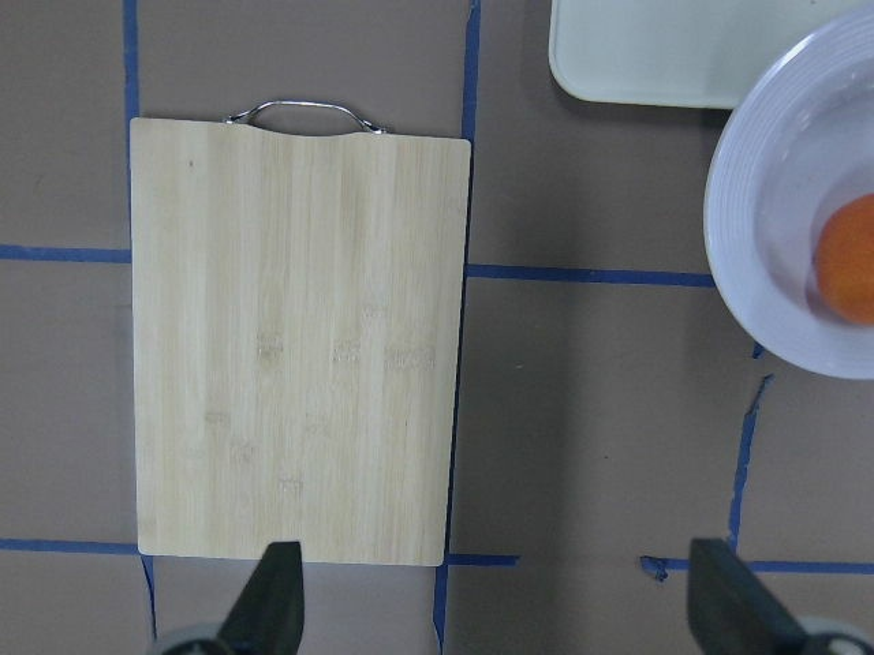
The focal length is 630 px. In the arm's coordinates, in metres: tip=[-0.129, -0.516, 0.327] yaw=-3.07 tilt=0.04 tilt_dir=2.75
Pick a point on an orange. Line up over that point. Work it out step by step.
Orange: pixel (844, 249)
Going straight down, the gripper lands at: (443, 349)
Offset right in the picture ≈ 0.251 m
Offset up in the picture ≈ 0.072 m
Picture right, in the arm's axes = (cos(yaw), sin(yaw)) = (cos(-3.07), sin(-3.07)) = (-0.997, -0.072)
Picture up, in the arm's axes = (-sin(yaw), cos(yaw)) = (0.072, -0.997)
Move = offset right · picture right + offset up · picture up = 0.251 · (-0.997, -0.072) + 0.072 · (0.072, -0.997) = (-0.245, -0.090) m
Target = tip + move = (-0.129, -0.516) + (-0.245, -0.090) = (-0.374, -0.606) m
Length of the move = √((-0.245)² + (-0.090)²) = 0.261 m
Already lined up (within 0.02 m)? 0.261 ≥ 0.02, so no
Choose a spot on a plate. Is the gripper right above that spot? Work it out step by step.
Plate: pixel (794, 157)
Going straight down, the gripper lands at: (443, 349)
Offset right in the picture ≈ 0.228 m
Offset up in the picture ≈ 0.131 m
Picture right, in the arm's axes = (cos(yaw), sin(yaw)) = (cos(-3.07), sin(-3.07)) = (-0.997, -0.072)
Picture up, in the arm's axes = (-sin(yaw), cos(yaw)) = (0.072, -0.997)
Move = offset right · picture right + offset up · picture up = 0.228 · (-0.997, -0.072) + 0.131 · (0.072, -0.997) = (-0.218, -0.147) m
Target = tip + move = (-0.129, -0.516) + (-0.218, -0.147) = (-0.347, -0.663) m
Length of the move = √((-0.218)² + (-0.147)²) = 0.263 m
Lined up (within 0.02 m)? 0.263 ≥ 0.02, so no
